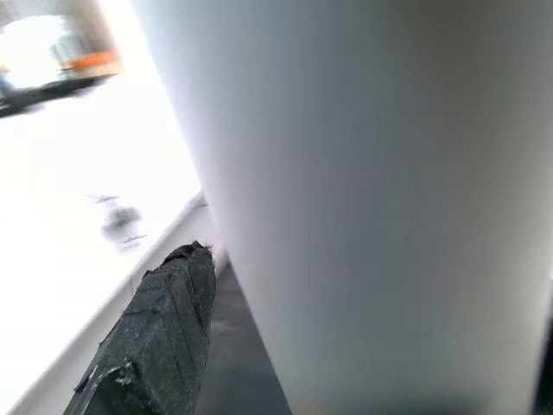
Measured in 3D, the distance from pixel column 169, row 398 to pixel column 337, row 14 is 68 mm.
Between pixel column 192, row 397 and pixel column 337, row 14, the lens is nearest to pixel column 337, row 14.
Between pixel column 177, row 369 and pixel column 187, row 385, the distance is 5 mm.
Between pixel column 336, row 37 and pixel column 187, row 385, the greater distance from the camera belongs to pixel column 187, row 385.
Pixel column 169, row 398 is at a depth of 65 mm.
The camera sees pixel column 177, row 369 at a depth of 68 mm.
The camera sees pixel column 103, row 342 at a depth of 64 mm.
